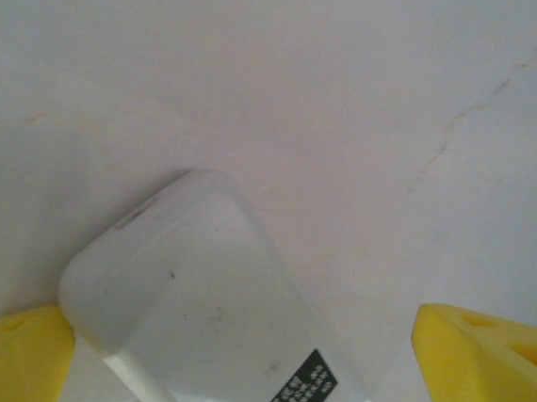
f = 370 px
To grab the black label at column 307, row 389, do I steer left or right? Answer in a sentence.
Measured against the claw, the black label at column 307, row 389 lies right.

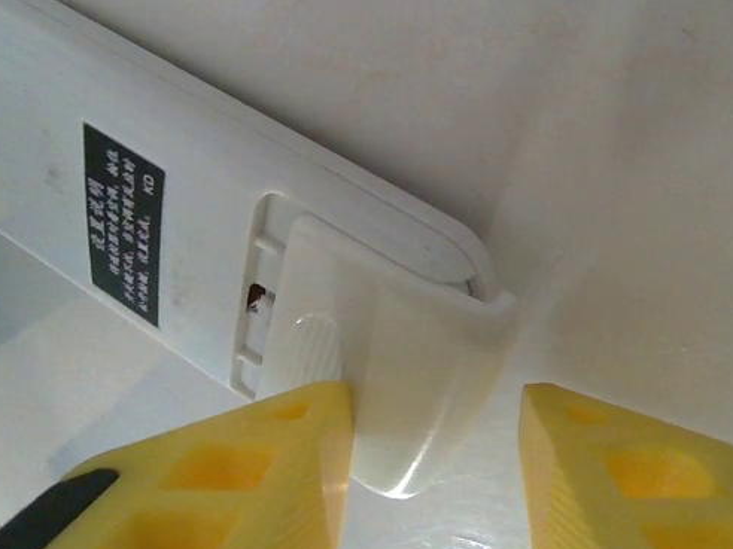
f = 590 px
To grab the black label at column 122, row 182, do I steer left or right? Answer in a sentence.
Measured against the claw, the black label at column 122, row 182 lies left.

